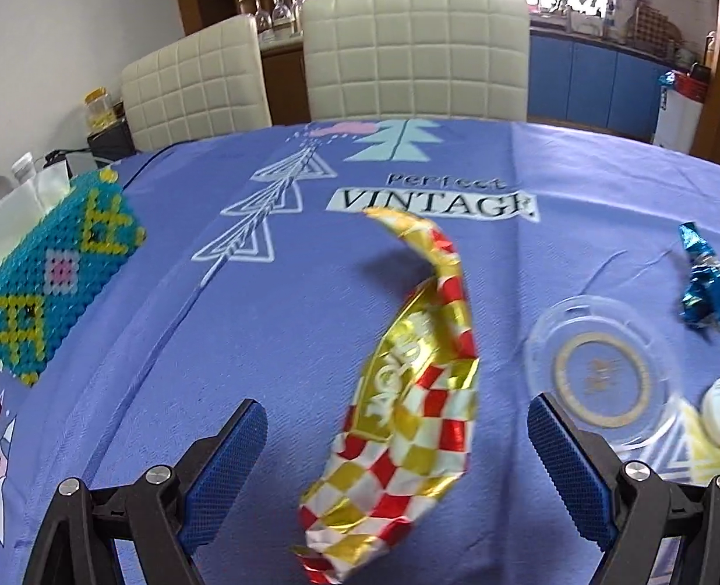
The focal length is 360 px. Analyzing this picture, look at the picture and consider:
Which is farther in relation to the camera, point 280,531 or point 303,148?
point 303,148

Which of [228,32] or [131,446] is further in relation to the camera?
[228,32]

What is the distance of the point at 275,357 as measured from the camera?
7.49 inches

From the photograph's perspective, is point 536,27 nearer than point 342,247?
No

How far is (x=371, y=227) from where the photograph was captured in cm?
25.9

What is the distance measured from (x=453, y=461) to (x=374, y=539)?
0.044 metres

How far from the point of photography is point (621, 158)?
302 millimetres

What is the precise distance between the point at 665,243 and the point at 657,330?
0.101 meters

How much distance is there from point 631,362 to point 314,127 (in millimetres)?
443

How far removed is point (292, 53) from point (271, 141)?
999 millimetres

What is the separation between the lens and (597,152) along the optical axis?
31.3 centimetres

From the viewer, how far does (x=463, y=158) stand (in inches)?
12.63

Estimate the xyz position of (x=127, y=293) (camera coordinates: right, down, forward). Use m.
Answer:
(-0.197, 0.000, 0.255)

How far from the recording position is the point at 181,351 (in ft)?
0.664

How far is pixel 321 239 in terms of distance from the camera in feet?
0.846

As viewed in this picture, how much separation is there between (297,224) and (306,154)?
5.45 inches

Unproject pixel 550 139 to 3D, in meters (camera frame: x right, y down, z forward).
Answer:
(0.212, -0.177, 0.339)

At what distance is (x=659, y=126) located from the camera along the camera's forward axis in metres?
1.315

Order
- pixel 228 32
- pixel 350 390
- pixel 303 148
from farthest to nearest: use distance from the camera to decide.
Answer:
pixel 228 32 → pixel 303 148 → pixel 350 390

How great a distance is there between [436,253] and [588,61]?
2.937 m

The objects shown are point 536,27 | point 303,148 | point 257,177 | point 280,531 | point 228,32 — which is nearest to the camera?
point 280,531

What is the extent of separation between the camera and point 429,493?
11.0 centimetres

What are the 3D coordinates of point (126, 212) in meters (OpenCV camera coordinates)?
(-0.225, -0.076, 0.283)
